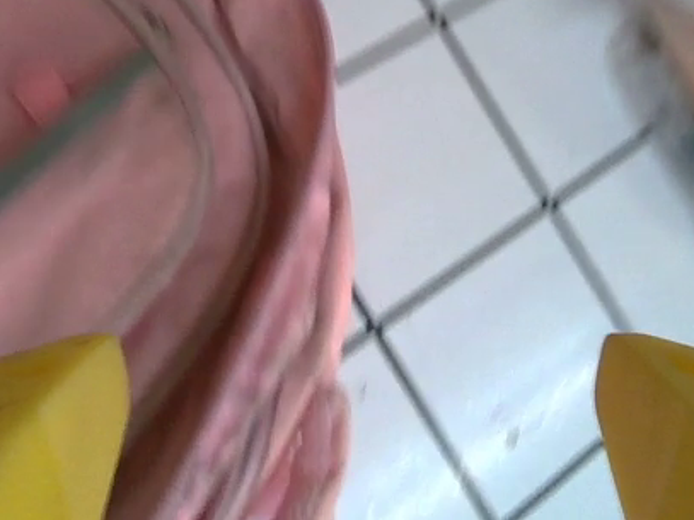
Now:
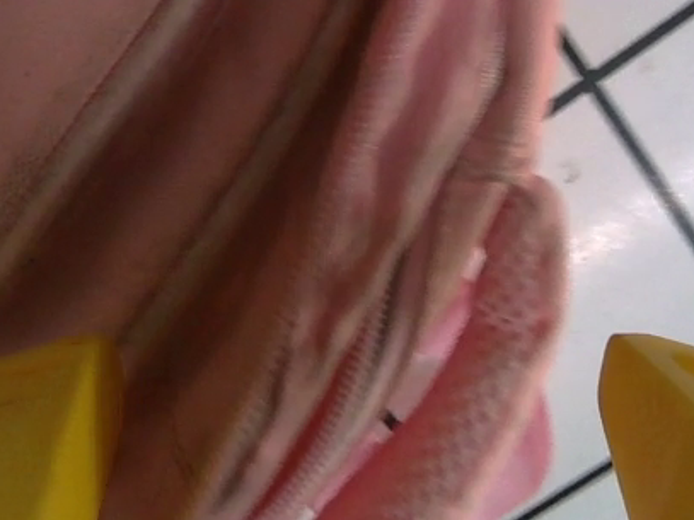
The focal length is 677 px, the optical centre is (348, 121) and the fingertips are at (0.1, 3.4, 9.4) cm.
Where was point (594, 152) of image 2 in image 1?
[378, 379]
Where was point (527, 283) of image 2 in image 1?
[328, 449]
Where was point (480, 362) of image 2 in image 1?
[299, 503]
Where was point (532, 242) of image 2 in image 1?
[328, 417]
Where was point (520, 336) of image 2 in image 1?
[323, 484]
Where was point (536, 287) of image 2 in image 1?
[333, 452]
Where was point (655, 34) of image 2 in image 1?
[414, 301]
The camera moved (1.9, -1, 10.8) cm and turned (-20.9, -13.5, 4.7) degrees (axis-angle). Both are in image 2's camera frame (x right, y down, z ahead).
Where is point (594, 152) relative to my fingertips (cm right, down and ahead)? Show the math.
Same point in image 1: (378, 379)
Lens distortion: small
Corrected for the turn = (378, 379) rotated by (20.9, 13.5, -4.7) degrees = (547, 115)
Disparity in x = 547 − 594 = -47 px
Pixels from centre = 547 − 348 = 199 px
Depth = (focal length × move right − pixels from centre × move ahead) / disparity = (677 × 1.9 − 199 × 10.8) / (-47) = (1286.3 − 2149.2) / (-47) = -862.9 / (-47) = 18.4 cm
Right of the camera = (x − centre x) × depth / focal length = (594 − 348) × 18.4 / 677 = 6.7 cm
Down from the camera = (y − centre y) × depth / focal length = (152 − 121) × 18.4 / 677 = 0.8 cm
Offset = (right, down, depth) − fingertips = (6.7, 0.8, 18.4) − (0.1, 3.4, 9.4) = (6.6, -2.6, 9.0) cm
Between the fingers? no
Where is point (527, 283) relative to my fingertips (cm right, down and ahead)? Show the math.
Same point in image 1: (328, 449)
Lens distortion: small
Corrected for the turn = (328, 449) rotated by (20.9, 13.5, -4.7) degrees = (501, 177)
Disparity in y = 177 − 283 = -106 px
Pixels from centre = 177 − 121 = 56 px
Depth = (focal length × move down − pixels from centre × move ahead) / disparity = (677 × (-1) − 56 × 10.8) / (-106) = (-677 − 604.8) / (-106) = -1281.8 / (-106) = 12.1 cm
Right of the camera = (x − centre x) × depth / focal length = (527 − 348) × 12.1 / 677 = 3.2 cm
Down from the camera = (y − centre y) × depth / focal length = (283 − 121) × 12.1 / 677 = 2.9 cm
Offset = (right, down, depth) − fingertips = (3.2, 2.9, 12.1) − (0.1, 3.4, 9.4) = (3.1, -0.5, 2.7) cm
Between the fingers? no
